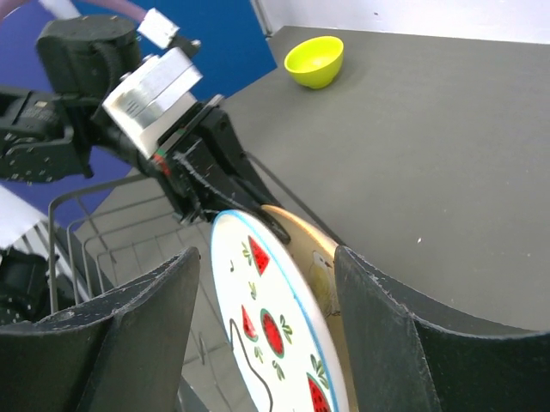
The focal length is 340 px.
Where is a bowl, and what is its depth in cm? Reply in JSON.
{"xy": [323, 66], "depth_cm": 58.9}
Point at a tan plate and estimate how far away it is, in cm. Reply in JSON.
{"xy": [312, 249], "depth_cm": 25.1}
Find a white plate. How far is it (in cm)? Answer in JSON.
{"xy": [273, 321], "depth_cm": 24.5}
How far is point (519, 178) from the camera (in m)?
0.402
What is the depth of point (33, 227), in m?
0.718
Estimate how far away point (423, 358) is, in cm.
6.4
